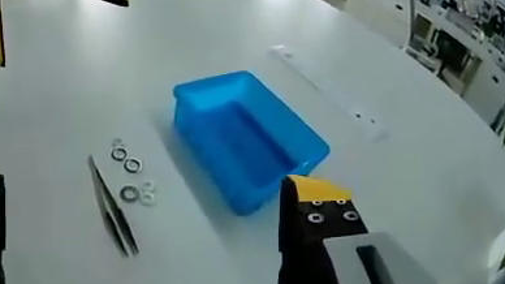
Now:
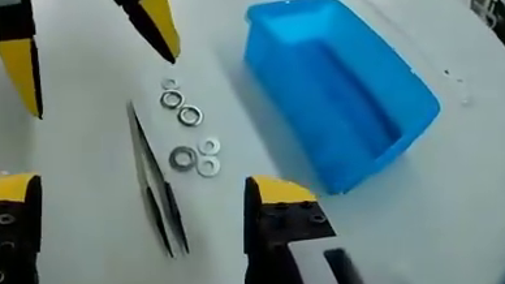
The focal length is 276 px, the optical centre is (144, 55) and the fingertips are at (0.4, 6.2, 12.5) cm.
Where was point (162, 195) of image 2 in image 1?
[117, 217]
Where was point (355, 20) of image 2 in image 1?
[263, 88]
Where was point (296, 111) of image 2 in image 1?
[212, 159]
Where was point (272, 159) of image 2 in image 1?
[193, 193]
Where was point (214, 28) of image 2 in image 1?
[151, 98]
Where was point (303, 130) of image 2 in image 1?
[218, 172]
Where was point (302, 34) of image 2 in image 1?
[220, 101]
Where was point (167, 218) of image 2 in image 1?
[122, 231]
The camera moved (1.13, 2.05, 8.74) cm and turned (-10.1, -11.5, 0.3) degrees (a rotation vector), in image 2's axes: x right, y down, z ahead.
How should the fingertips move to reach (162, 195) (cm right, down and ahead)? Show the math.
Same point in image 1: (117, 217)
Lens distortion: too large to triangulate
Estimated depth ~ 15.8 cm
Right of the camera ~ 1.1 cm
Down from the camera ~ 8.8 cm
From the fingertips = (right, down, depth) - fingertips = (1.1, 8.8, 15.8) - (0.4, 6.2, 12.5) = (0.7, 2.6, 3.3) cm
Between the fingers? no
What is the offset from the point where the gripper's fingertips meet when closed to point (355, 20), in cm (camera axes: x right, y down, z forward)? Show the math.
Same point in image 1: (263, 88)
Lens distortion: too large to triangulate
Estimated depth ~ 21.1 cm
Right of the camera ~ 20.8 cm
Down from the camera ~ -3.5 cm
From the fingertips = (right, down, depth) - fingertips = (20.8, -3.5, 21.1) - (0.4, 6.2, 12.5) = (20.4, -9.7, 8.6) cm
Between the fingers? no
